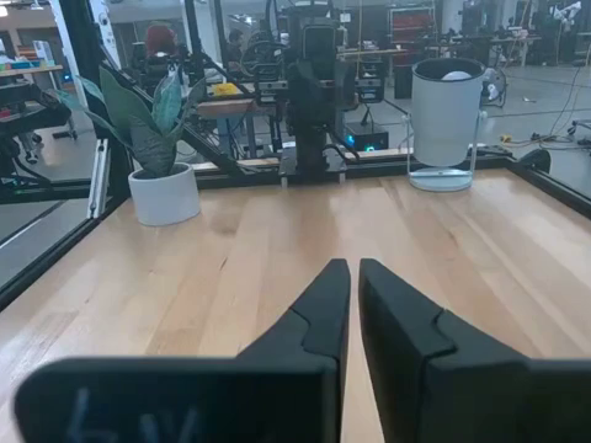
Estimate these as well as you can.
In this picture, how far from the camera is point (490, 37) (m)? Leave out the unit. 3.711
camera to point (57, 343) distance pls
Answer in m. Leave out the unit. 0.378
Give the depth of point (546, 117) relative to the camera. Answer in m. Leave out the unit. 3.997
